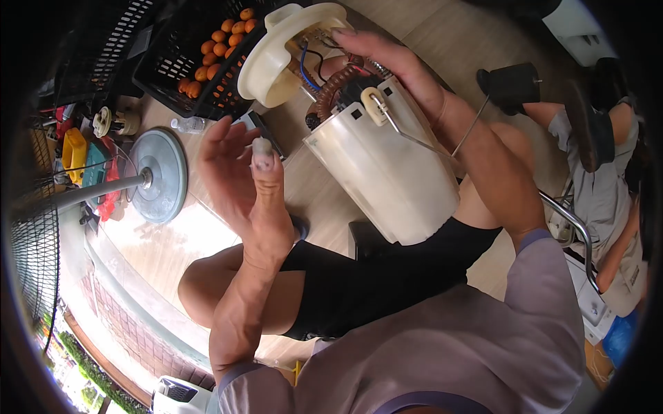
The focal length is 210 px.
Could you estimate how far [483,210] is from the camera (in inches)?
11.43

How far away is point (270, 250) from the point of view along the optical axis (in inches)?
7.46

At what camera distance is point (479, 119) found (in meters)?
0.168

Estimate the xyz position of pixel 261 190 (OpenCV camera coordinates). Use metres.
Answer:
(-0.053, -0.016, 0.151)

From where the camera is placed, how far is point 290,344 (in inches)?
35.61

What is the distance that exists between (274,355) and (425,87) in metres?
1.209

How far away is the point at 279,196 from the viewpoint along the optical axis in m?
0.160

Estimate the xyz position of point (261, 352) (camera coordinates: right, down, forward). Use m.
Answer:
(-0.391, 0.765, 0.922)

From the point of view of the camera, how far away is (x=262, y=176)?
145mm

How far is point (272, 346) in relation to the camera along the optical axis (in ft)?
3.015

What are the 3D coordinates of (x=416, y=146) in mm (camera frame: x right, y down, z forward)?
(61, -48, 141)

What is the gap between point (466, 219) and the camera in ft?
1.047

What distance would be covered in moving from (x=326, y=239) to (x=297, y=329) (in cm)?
40.0

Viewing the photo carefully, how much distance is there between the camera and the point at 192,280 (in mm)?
292
